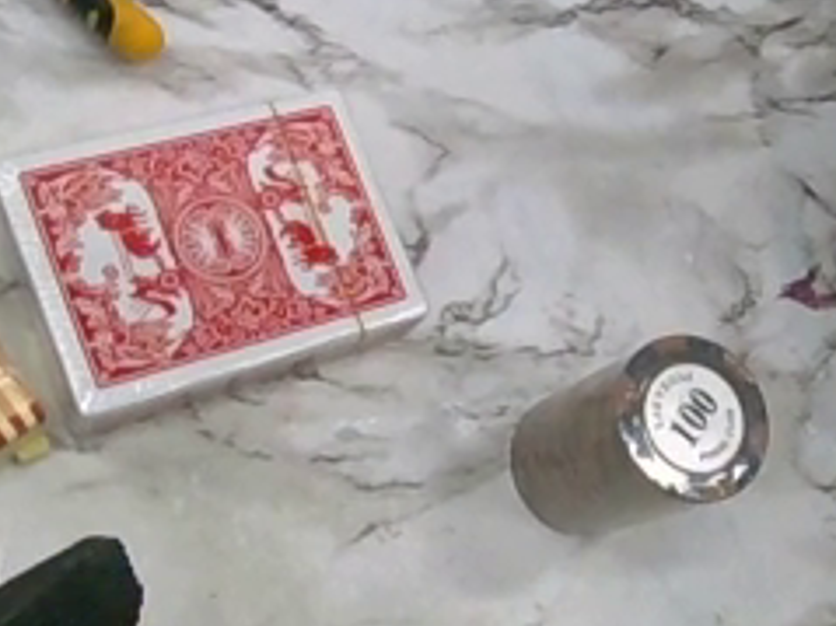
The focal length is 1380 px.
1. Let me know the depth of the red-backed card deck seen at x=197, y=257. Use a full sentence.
Looking through the camera, the red-backed card deck seen at x=197, y=257 is about 33 cm away.
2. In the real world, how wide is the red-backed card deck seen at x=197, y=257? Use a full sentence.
The width of the red-backed card deck seen at x=197, y=257 is 9 cm.
